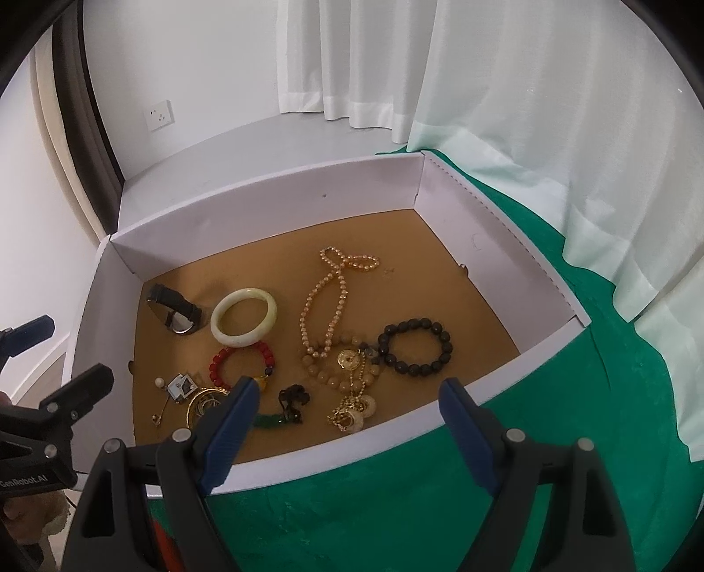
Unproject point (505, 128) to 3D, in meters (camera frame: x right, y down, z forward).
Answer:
(0.298, -0.332, 0.372)

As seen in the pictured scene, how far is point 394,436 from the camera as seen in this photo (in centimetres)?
13.5

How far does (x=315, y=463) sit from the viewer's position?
0.413 ft

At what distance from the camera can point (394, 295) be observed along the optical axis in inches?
12.14

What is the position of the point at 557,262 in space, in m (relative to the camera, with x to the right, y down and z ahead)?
(0.348, -0.066, 0.350)

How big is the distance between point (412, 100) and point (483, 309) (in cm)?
51.0

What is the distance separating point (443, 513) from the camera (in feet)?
0.570

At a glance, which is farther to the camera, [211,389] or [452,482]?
[211,389]

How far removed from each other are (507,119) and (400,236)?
342mm

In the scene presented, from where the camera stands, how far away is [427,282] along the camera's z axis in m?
0.320

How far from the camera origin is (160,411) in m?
0.217

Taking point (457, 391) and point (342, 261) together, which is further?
point (342, 261)

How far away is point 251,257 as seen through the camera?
342 millimetres

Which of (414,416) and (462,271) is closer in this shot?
(414,416)

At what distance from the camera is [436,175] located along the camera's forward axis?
32.6cm

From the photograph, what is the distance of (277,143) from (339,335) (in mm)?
594

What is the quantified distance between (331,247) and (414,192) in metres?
0.159

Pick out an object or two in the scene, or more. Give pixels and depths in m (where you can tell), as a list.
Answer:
- pale jade bangle [244, 323]
- red bead bracelet [239, 362]
- grey ledge [220, 153]: 0.603 m
- pearl necklace [328, 304]
- wall socket [159, 115]: 0.533 m
- black bead bracelet [415, 348]
